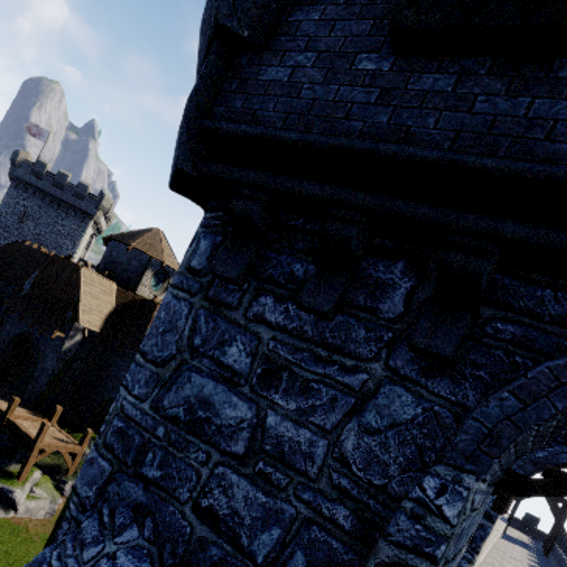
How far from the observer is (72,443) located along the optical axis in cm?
2512

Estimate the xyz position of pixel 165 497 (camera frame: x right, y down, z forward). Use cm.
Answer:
(-111, 203, 439)

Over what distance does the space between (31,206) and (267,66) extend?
57.6 m

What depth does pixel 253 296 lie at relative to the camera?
4822mm

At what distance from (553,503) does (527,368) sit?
40.5 m

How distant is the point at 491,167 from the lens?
379 centimetres

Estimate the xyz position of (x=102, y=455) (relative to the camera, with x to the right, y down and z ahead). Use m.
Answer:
(-1.91, 1.81, 4.84)

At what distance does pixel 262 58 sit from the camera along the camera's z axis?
17.0 feet

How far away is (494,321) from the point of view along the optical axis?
3.92 metres

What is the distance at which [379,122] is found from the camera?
4.36m

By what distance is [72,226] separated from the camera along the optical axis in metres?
55.9

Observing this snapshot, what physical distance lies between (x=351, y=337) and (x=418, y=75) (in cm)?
211

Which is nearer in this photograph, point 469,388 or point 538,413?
point 538,413

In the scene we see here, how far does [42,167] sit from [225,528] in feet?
193

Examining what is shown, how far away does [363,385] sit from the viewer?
410 cm

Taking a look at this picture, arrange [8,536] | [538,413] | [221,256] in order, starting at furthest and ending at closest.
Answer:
[8,536] > [221,256] > [538,413]

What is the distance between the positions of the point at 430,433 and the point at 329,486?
0.87 metres

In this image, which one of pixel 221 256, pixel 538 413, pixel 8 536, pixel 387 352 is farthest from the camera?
pixel 8 536

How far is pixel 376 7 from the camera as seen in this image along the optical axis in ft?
15.8

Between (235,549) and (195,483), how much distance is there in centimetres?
68

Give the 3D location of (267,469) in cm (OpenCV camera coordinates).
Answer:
(-14, 160, 413)

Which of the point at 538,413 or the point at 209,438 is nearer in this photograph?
the point at 538,413
